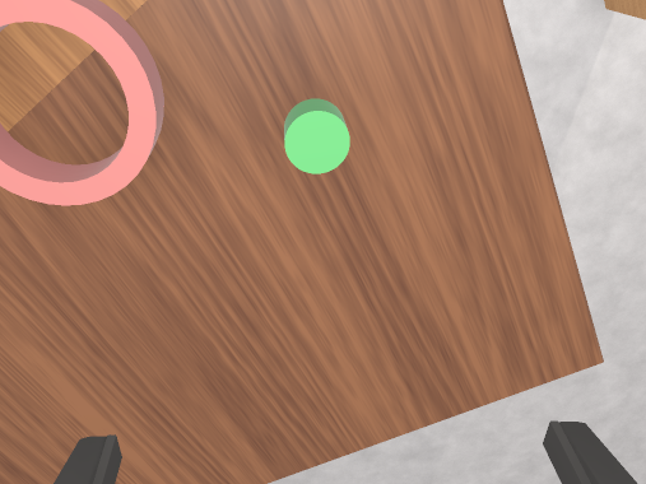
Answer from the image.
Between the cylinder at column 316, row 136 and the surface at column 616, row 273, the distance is 1119 millimeters.
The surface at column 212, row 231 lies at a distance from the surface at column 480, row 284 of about 171 millimeters.
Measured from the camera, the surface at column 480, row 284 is 365 millimeters away.
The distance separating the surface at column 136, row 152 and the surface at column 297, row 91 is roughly 87 millimeters.
